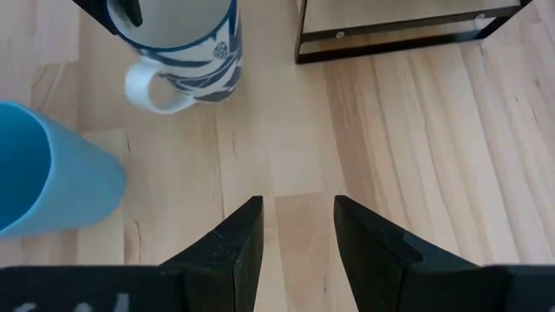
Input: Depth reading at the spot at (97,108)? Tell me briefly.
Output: The spot at (97,108) sits about 0.278 metres away.
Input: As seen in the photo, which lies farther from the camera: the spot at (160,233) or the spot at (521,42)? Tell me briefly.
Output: Farther: the spot at (521,42)
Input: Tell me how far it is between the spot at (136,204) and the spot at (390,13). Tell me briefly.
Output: Around 0.286 metres, point to point.
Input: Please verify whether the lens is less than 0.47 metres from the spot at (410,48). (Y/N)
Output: Y
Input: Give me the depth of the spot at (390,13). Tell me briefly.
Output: It's roughly 0.245 metres from the lens.
